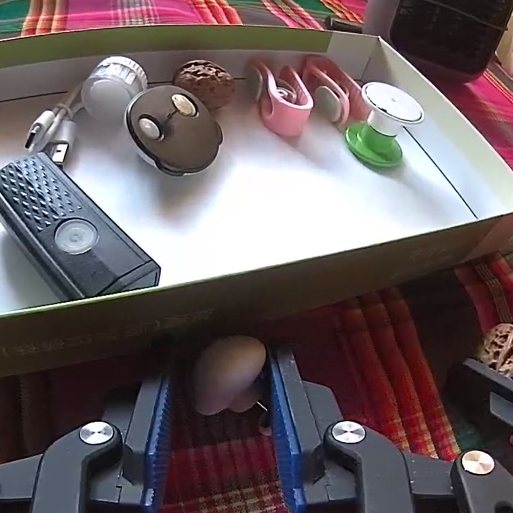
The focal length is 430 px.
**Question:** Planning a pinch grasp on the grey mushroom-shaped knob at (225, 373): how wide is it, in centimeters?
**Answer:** Approx. 1.8 cm.

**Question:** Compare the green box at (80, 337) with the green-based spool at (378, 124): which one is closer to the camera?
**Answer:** The green box.

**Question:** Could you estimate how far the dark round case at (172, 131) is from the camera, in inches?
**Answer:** Approx. 6.5 in.

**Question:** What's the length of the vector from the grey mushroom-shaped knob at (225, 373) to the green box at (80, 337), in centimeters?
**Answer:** Approx. 3.9 cm.

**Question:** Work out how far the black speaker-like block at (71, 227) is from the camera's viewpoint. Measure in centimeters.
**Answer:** Approx. 12.2 cm.

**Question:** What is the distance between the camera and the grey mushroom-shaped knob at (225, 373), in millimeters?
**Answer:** Approx. 109 mm.

